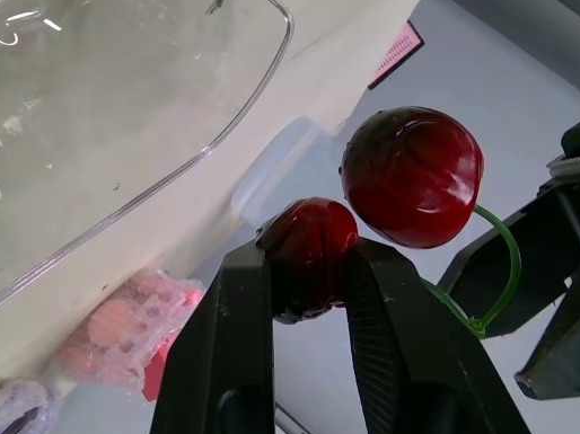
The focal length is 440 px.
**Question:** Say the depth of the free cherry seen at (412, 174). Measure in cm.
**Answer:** 9 centimeters

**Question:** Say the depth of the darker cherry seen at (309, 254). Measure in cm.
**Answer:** 9 centimeters

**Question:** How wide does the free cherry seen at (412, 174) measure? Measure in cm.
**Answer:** 3 centimeters

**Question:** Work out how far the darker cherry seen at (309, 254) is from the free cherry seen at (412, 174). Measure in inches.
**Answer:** 1 inch

